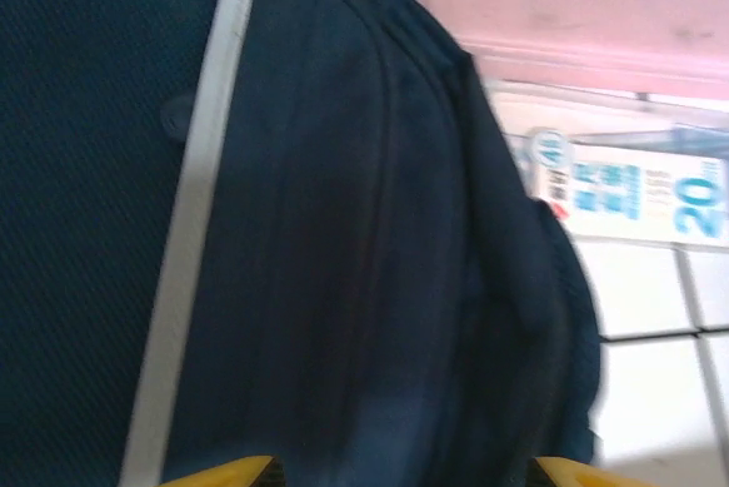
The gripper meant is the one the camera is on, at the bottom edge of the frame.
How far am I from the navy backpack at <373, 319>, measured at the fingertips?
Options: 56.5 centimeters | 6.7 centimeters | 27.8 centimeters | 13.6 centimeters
6.7 centimeters
